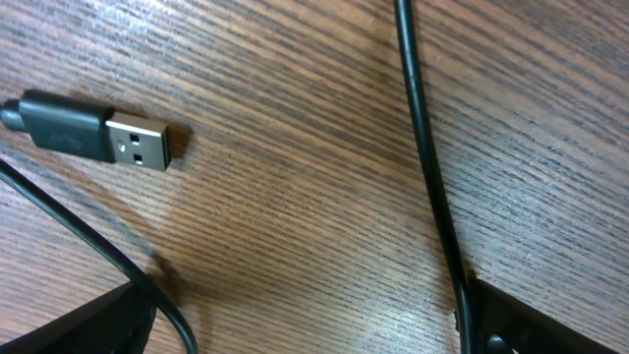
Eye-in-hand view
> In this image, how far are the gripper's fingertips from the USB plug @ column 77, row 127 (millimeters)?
About 74 mm from the USB plug @ column 77, row 127.
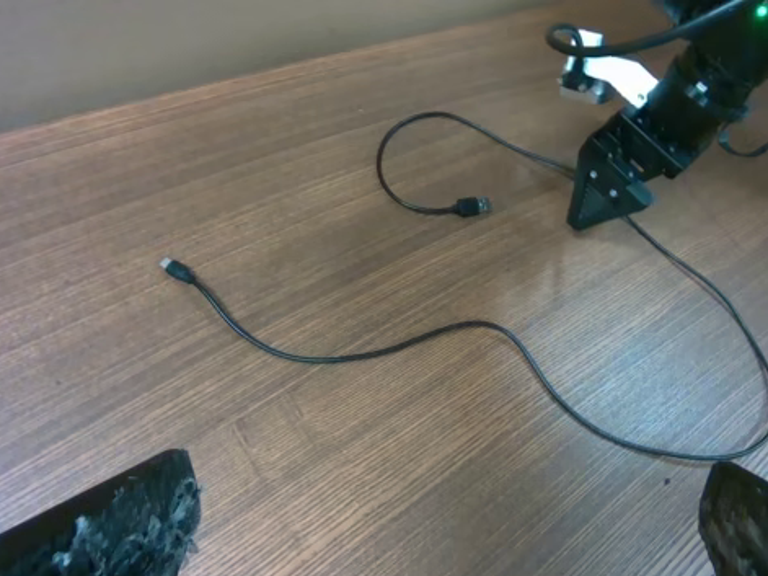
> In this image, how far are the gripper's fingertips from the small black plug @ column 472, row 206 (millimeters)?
About 377 mm from the small black plug @ column 472, row 206.
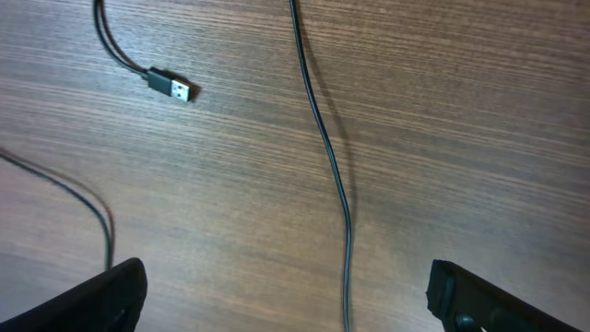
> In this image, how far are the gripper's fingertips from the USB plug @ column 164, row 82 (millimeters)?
About 160 mm from the USB plug @ column 164, row 82.
